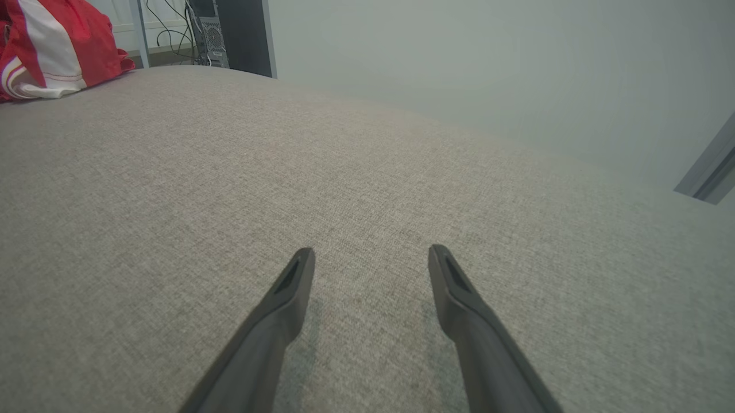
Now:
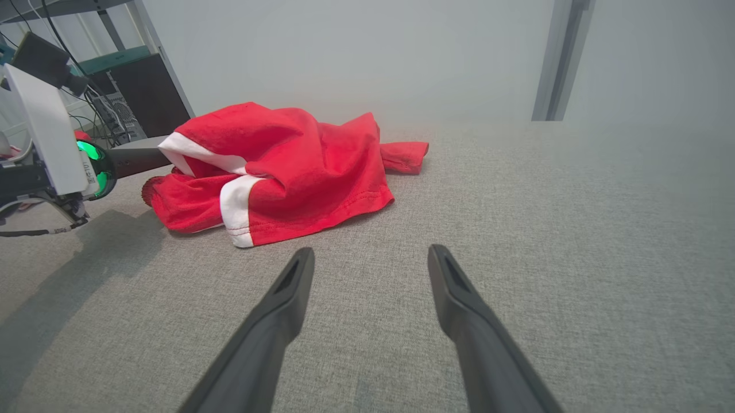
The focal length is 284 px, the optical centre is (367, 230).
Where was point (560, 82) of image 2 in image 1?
[734, 156]
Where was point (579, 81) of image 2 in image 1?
out of view
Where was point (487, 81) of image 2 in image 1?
[634, 120]
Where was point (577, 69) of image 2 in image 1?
out of view
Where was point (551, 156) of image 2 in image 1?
out of view
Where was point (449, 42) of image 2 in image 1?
[604, 54]
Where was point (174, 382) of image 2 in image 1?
out of view
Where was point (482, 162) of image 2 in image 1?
[658, 261]
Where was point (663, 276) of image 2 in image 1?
out of view
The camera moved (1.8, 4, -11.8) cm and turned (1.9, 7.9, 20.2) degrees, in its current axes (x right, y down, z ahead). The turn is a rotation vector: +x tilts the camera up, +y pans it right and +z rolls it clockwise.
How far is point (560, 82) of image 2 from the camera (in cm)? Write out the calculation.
In image 1: (734, 156)
Lens distortion: too large to triangulate
Estimated depth: about 57.9 cm
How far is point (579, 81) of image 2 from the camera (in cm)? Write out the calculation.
In image 1: out of view, so can't triangulate
Estimated depth: about 56.8 cm
